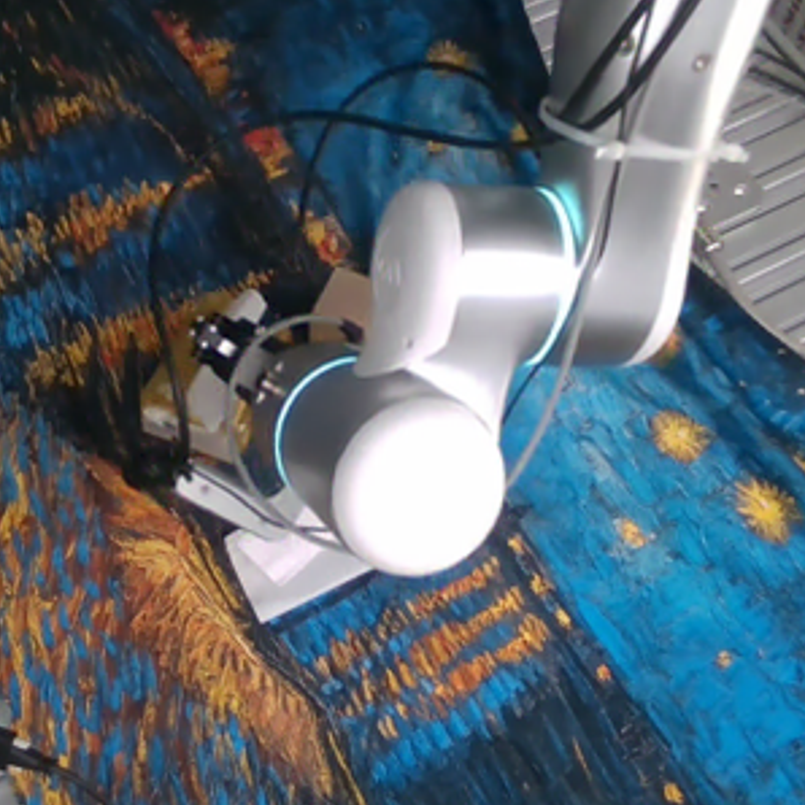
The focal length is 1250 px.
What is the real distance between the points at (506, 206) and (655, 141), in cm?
8.2
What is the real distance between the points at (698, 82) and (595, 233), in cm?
9.2
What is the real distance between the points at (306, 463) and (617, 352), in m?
0.18
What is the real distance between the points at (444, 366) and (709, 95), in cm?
18.6
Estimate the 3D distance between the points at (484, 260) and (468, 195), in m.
0.04
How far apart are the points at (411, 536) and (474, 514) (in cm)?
3.3
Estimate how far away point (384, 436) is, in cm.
61.3
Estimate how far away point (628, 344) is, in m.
0.69
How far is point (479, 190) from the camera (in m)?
0.66
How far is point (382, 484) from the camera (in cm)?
59.7
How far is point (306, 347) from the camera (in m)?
0.79
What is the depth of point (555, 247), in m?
0.66
